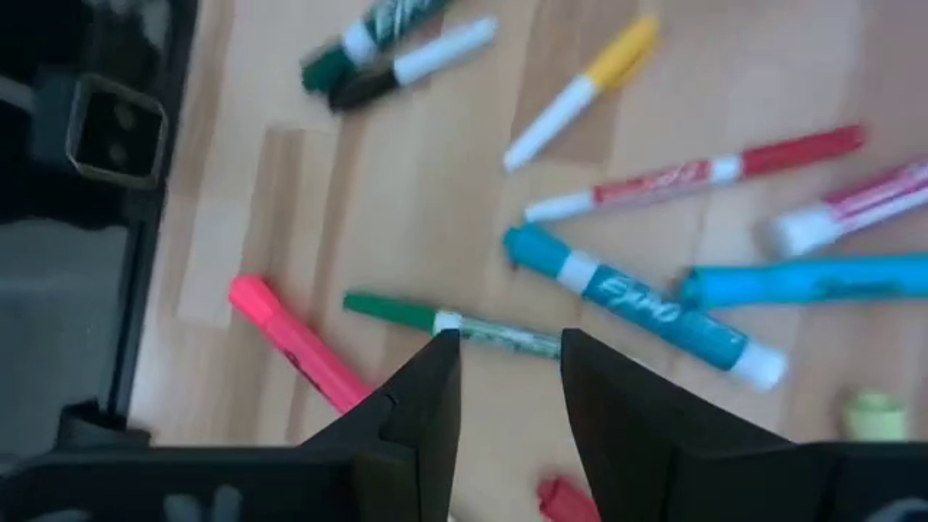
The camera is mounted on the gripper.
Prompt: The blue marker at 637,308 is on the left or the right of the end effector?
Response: right

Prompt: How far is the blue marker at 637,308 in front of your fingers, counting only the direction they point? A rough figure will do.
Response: 3 in

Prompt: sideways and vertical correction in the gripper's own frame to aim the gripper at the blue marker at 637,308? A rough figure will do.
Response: 2 in right; 1 in down

